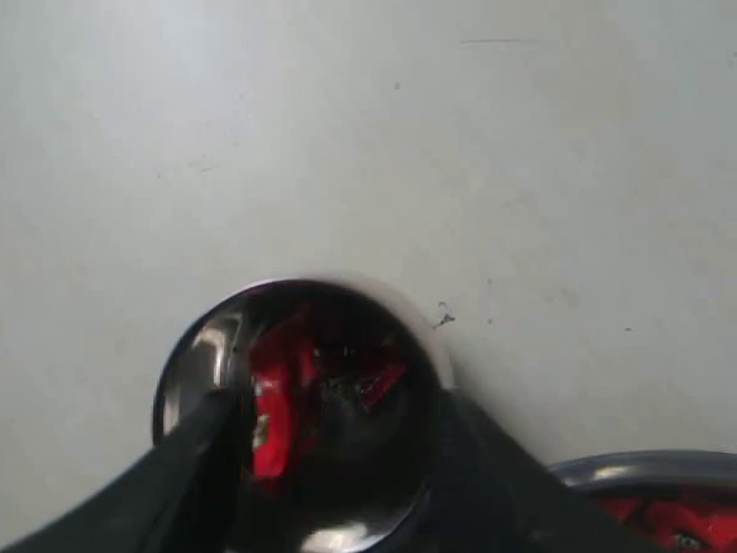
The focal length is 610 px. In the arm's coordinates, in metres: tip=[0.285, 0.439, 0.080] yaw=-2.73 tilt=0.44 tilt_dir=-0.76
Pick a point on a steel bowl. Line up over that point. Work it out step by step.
Steel bowl: at (350, 500)
Going straight down, the gripper lands at: (370, 390)
Gap right in the image: about -0.002 m
Gap up in the image: about -0.024 m
Image right, in the arm's axes = (cos(yaw), sin(yaw)) = (cos(-2.73), sin(-2.73)) = (-0.916, -0.400)
Image up, in the arm's axes = (-sin(yaw), cos(yaw)) = (0.400, -0.916)
Move = gap right * image right + gap up * image up = -0.002 * (-0.916, -0.400) + (-0.024) * (0.400, -0.916) = (-0.008, 0.023) m
Target = tip + move = (0.285, 0.439) + (-0.008, 0.023) = (0.277, 0.462) m
Length of the move = sqrt((-0.008)^2 + 0.023^2) = 0.024 m
Lined up already (within 0.02 m)? 0.024 >= 0.02, so no
